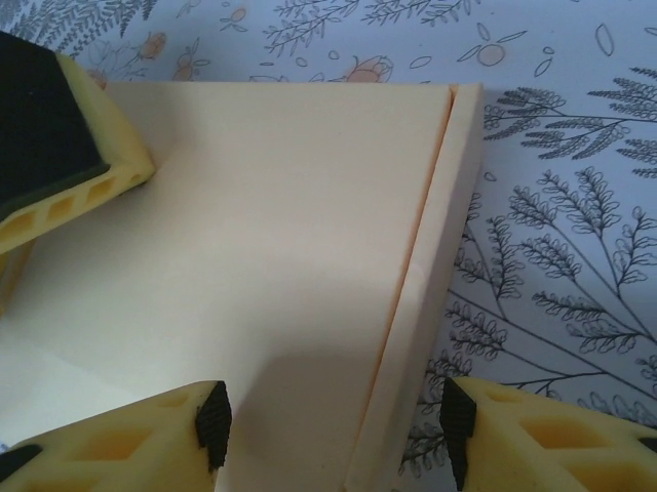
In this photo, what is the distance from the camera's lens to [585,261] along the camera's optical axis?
4.51 inches

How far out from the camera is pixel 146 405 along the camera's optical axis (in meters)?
0.08

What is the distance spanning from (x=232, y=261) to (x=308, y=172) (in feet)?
0.10

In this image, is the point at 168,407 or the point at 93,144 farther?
the point at 93,144

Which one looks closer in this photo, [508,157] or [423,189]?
[423,189]

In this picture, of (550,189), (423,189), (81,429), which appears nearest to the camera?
(81,429)

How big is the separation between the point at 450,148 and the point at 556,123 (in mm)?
58

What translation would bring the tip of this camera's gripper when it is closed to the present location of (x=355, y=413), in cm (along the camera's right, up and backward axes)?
(0.4, -0.1, 0.7)

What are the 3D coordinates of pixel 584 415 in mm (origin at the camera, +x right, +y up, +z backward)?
(44, -30, -70)

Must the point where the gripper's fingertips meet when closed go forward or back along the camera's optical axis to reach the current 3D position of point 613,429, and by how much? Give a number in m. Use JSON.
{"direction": "back", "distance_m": 0.028}

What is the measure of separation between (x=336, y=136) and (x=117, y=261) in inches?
3.16

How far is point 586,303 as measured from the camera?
111 millimetres

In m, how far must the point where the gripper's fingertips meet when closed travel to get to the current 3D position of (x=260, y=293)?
0.03

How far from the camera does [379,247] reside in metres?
0.10

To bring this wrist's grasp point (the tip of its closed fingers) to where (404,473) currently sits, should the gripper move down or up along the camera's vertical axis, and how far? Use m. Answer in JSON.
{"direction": "down", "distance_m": 0.031}

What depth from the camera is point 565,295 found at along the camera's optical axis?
114mm

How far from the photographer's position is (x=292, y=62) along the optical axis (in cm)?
18.2

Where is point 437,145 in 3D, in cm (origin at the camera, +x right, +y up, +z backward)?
(2.6, 2.4, -9.7)

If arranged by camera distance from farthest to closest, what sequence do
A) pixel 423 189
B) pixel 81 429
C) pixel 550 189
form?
pixel 550 189
pixel 423 189
pixel 81 429

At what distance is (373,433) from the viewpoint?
0.09m

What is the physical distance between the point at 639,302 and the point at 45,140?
0.512ft

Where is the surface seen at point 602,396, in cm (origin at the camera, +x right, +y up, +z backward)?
(7.1, -4.0, -10.4)

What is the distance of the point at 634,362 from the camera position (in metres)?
0.10

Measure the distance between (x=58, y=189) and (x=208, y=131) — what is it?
4.8 cm

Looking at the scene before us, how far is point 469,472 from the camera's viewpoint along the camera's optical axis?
78mm

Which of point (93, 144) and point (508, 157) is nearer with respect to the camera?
point (93, 144)
